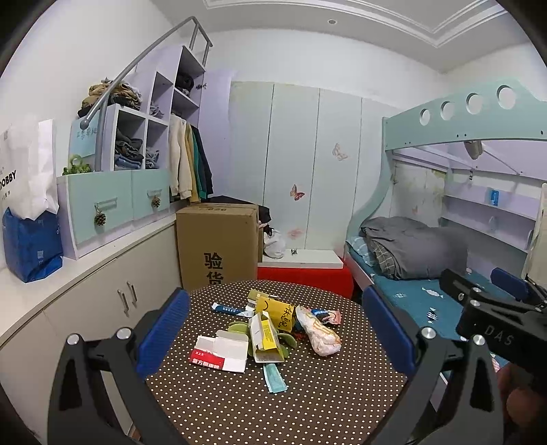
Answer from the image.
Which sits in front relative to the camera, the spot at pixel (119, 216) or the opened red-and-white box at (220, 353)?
Pretty sure it's the opened red-and-white box at (220, 353).

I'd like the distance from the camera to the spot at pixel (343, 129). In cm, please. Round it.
Close to 161 cm.

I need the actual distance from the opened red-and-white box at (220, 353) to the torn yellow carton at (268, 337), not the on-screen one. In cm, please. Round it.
Best guess: 10 cm.

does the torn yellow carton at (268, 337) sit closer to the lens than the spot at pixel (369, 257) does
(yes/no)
yes

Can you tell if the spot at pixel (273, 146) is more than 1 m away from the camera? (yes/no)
yes

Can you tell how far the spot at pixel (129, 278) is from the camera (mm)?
Estimated at 681 mm.

